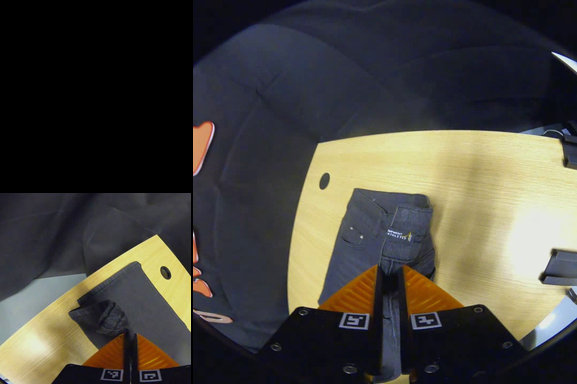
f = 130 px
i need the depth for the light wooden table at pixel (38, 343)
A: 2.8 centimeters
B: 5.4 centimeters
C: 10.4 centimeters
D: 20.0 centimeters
D
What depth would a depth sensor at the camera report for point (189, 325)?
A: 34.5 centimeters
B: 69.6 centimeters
A
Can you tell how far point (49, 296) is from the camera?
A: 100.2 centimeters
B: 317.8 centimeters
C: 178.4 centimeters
A
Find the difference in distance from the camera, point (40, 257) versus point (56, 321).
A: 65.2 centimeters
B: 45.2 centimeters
B
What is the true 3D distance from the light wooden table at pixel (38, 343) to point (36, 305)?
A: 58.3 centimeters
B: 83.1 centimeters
B
